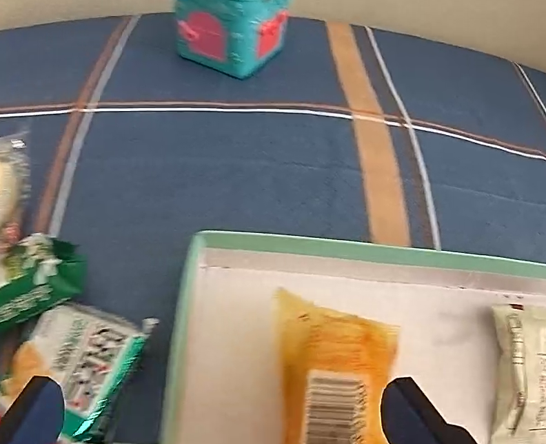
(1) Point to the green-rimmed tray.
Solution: (400, 251)
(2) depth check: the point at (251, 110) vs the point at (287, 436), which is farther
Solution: The point at (251, 110)
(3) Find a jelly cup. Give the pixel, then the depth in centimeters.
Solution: No jelly cup in view, so I can't say.
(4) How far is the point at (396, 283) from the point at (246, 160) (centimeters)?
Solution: 12.1 cm
